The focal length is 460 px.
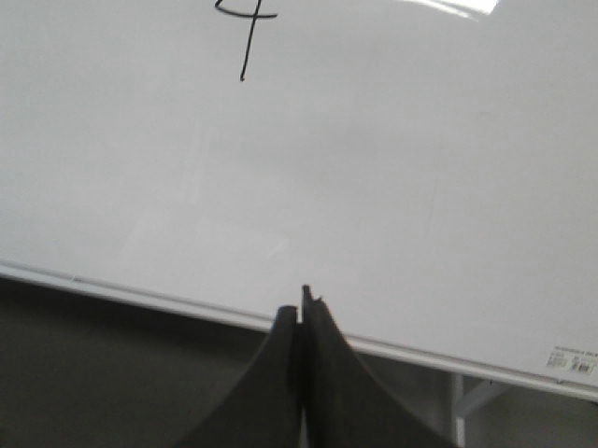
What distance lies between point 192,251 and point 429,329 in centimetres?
25.5

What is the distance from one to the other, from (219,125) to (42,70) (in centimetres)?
16.9

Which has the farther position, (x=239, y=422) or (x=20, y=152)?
(x=20, y=152)

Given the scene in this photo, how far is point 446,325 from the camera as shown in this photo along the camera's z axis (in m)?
0.465

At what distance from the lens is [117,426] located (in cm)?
105.0

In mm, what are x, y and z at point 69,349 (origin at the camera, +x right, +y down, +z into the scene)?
(-557, 335, 1141)

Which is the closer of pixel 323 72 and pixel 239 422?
pixel 239 422

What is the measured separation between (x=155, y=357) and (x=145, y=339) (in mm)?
55

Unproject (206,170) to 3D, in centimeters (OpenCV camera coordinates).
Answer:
(-8.6, -4.1, 44.2)

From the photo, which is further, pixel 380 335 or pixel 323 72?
pixel 380 335

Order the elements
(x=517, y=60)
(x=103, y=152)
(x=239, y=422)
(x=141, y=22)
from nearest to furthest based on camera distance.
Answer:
(x=239, y=422) < (x=517, y=60) < (x=141, y=22) < (x=103, y=152)

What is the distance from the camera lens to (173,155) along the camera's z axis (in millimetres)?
440

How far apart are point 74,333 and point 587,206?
115.3 centimetres

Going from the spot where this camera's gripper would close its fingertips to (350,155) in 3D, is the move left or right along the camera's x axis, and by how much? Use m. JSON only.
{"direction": "right", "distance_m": 0.047}

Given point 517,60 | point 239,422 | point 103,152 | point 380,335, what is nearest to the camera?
point 239,422

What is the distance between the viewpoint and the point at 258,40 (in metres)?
0.393

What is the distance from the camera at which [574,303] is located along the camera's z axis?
0.438 m

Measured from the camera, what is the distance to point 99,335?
1167 millimetres

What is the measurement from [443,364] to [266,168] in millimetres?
271

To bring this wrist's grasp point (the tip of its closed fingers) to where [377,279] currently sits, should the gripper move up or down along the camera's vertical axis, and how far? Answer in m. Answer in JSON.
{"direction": "down", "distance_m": 0.034}

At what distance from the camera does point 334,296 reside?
0.471m

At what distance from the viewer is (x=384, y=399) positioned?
7.3cm

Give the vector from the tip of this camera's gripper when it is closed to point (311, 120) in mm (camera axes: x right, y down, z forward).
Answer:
(11, -115, 295)

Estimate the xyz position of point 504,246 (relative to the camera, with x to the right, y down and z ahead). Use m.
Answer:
(0.192, 0.031, 0.428)

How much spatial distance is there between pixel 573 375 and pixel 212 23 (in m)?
0.480

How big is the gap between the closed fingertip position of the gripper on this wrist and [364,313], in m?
0.370

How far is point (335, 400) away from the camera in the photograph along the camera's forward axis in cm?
7.3
